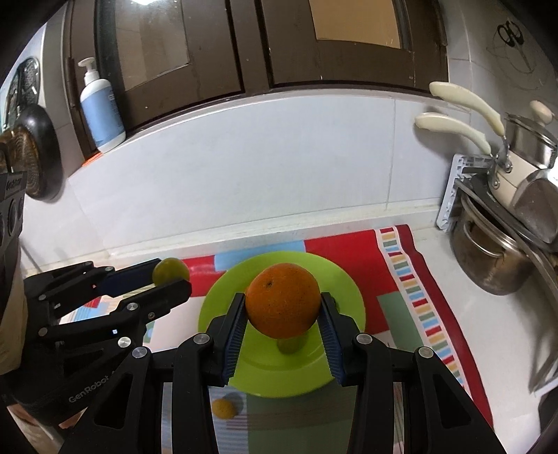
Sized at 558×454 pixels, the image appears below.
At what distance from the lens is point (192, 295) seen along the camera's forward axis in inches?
12.64

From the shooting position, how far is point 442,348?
0.194 meters

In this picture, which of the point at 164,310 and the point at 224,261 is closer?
the point at 164,310

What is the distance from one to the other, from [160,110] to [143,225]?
0.676 feet

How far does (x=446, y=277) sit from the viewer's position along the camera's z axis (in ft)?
0.898

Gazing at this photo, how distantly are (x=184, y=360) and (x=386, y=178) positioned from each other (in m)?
0.356

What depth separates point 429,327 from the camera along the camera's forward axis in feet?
0.729

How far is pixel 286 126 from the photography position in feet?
0.842

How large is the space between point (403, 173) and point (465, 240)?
0.157 m

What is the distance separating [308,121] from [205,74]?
0.182 meters

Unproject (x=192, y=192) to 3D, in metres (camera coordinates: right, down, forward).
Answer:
(-0.139, -0.073, 0.307)

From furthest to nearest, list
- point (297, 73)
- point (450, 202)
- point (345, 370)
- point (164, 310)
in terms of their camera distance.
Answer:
point (450, 202) > point (297, 73) > point (164, 310) > point (345, 370)

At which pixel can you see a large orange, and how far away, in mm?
(282, 300), 99 mm

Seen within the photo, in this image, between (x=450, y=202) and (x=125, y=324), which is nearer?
(x=125, y=324)

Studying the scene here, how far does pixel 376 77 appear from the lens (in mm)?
256

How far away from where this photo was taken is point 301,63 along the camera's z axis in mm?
243

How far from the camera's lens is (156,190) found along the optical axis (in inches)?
11.60

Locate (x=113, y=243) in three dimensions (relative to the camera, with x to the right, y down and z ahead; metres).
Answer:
(-0.357, 0.008, 0.353)
